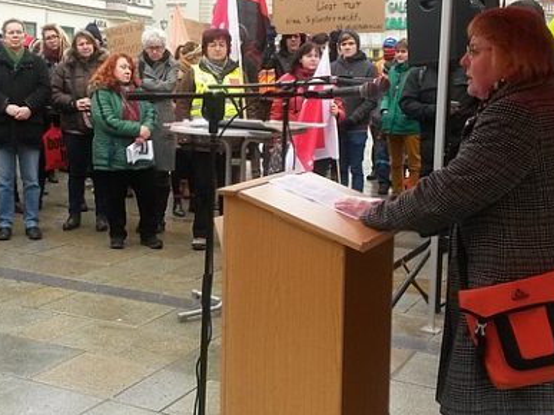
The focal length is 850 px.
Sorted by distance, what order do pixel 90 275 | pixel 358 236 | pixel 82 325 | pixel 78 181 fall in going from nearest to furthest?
pixel 358 236, pixel 82 325, pixel 90 275, pixel 78 181

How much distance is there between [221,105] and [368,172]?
1102 centimetres

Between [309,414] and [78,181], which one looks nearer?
[309,414]

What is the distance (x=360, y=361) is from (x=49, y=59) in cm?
788

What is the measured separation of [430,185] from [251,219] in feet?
1.75

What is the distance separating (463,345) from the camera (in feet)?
8.40

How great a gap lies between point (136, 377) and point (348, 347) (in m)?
2.16

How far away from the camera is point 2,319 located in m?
5.29

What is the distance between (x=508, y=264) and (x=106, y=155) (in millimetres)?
5307

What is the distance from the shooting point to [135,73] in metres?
7.36

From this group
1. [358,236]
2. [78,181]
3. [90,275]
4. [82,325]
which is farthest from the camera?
[78,181]

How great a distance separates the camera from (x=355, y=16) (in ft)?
29.9

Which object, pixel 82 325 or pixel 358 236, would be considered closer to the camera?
pixel 358 236

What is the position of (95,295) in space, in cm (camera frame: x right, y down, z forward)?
(-128, 62, 593)

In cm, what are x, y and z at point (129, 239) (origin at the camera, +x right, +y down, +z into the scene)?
(-138, 30, 790)

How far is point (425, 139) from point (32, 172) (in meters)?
3.50

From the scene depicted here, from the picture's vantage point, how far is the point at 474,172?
94.7 inches

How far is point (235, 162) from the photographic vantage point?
720 cm

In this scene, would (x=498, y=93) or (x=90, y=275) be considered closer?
(x=498, y=93)

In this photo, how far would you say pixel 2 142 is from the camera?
745 cm

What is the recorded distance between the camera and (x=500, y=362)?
246 cm

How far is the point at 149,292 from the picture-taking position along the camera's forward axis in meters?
6.07

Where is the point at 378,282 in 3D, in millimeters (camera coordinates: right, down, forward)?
(321, 239, 2768)
